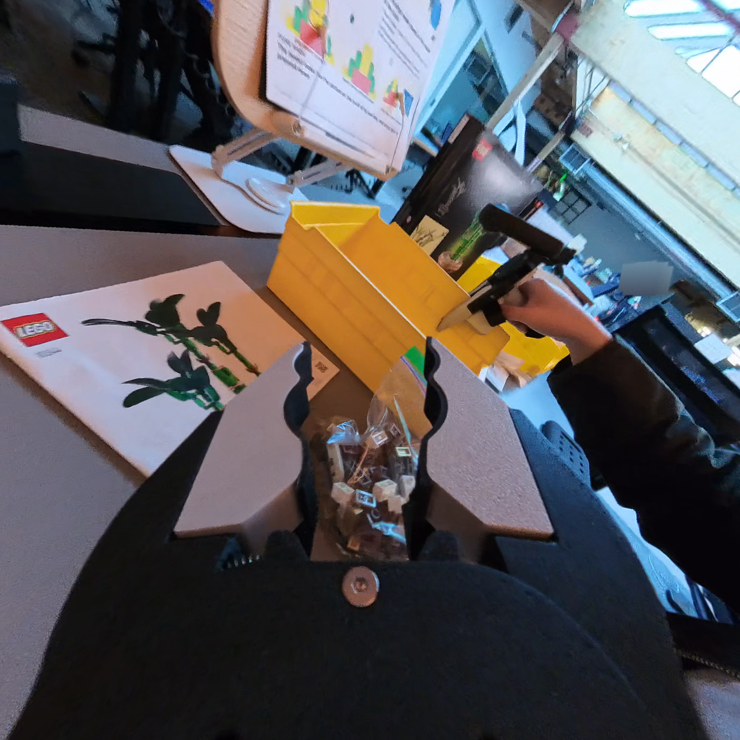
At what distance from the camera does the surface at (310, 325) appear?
35.6 centimeters
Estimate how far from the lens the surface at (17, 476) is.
15.7 centimeters
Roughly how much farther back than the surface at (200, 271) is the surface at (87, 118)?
115.1 centimeters
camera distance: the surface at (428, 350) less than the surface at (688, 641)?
yep
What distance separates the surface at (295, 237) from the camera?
31.4 centimeters
